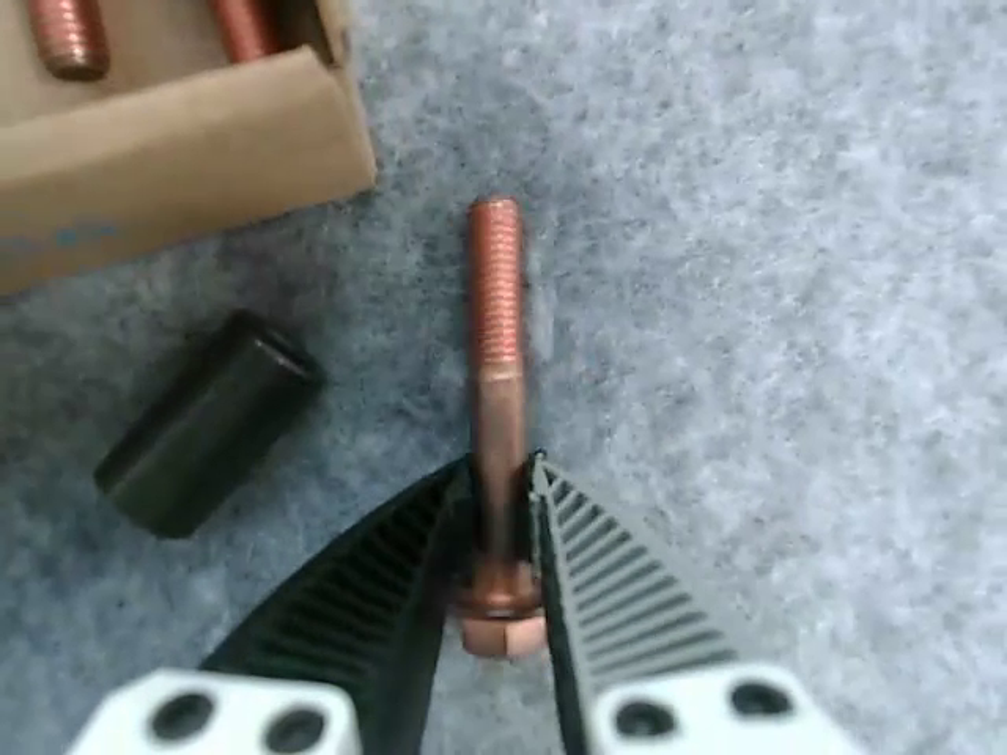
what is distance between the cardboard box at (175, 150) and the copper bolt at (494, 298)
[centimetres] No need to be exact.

6 centimetres

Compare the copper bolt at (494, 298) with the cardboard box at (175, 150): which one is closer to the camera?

the cardboard box

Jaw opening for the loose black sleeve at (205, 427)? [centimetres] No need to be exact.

2 centimetres

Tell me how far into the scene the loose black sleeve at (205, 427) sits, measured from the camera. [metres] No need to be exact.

0.11 metres

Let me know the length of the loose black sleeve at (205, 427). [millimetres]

36 millimetres

